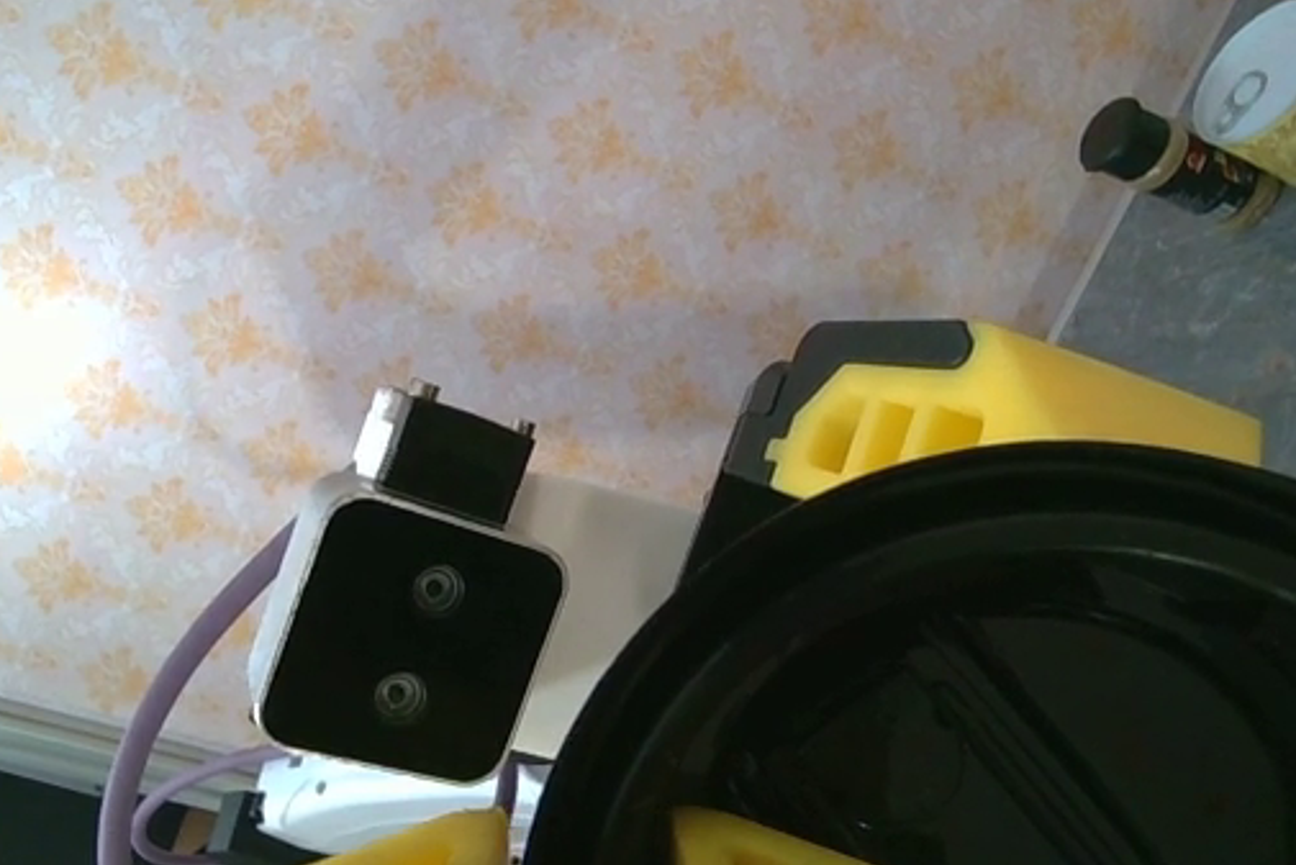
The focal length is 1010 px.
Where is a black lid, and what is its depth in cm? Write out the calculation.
Position in the image: (1122, 145)
Opposite edges: (1089, 124), (1158, 158)
Span in pixels = sqrt((1158 - 1089)**2 + (158 - 124)**2) = 77 px
True span ~ 4.1 cm
Depth = focal length * true span / span in pixels = 1010 * 4.1 / 77 = 53.8 cm
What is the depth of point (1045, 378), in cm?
10.6
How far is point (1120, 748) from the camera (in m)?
0.096
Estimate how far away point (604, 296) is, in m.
0.711
